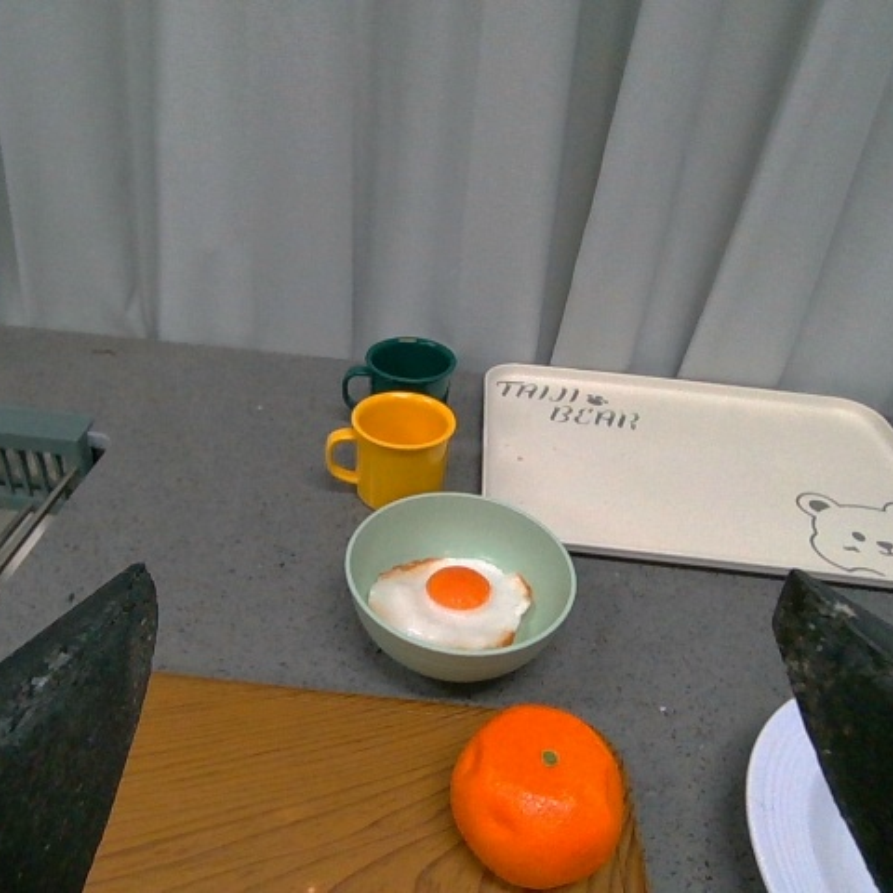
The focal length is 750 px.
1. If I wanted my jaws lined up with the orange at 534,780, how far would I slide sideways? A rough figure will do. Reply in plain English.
The arm's lateral step to align the jaws with the orange at 534,780 is 5 centimeters right.
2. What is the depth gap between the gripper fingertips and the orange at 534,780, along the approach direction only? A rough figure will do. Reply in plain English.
Looking down the gripper's axis, the fingertips are behind the orange at 534,780 by 12 centimeters.
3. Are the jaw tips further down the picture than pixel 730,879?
No.
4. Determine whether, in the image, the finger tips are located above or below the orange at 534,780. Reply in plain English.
In the image, the finger tips are above the orange at 534,780.
